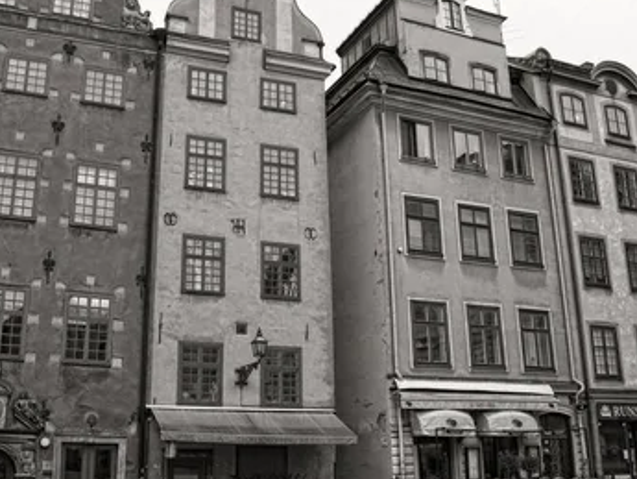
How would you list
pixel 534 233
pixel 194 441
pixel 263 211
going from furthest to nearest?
pixel 534 233, pixel 263 211, pixel 194 441

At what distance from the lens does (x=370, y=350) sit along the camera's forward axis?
83.9ft

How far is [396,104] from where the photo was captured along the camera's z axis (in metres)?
27.4

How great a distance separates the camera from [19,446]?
1946 centimetres

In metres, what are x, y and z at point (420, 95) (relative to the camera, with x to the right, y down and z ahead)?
(3.57, -5.14, 27.67)

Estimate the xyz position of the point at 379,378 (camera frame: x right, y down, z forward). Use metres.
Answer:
(1.90, 4.41, 24.83)

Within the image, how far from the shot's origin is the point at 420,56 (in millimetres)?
29116

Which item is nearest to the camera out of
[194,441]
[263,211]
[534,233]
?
[194,441]

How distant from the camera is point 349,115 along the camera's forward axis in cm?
2828

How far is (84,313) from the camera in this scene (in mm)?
21287

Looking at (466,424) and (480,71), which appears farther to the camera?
(480,71)

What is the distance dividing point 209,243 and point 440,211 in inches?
338

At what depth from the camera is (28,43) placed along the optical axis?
22.4 metres

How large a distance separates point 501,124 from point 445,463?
1256 centimetres

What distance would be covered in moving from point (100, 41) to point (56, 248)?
6.88m

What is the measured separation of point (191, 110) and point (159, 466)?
1103 cm

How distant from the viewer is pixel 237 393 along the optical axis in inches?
886

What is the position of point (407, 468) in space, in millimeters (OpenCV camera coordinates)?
(2635, 6934, 23754)

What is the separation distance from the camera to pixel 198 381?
72.7 feet

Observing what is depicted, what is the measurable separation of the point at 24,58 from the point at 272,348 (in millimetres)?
11620

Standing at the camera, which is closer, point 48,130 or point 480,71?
point 48,130

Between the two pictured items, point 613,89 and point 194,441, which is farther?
point 613,89

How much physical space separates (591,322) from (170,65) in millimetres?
17612
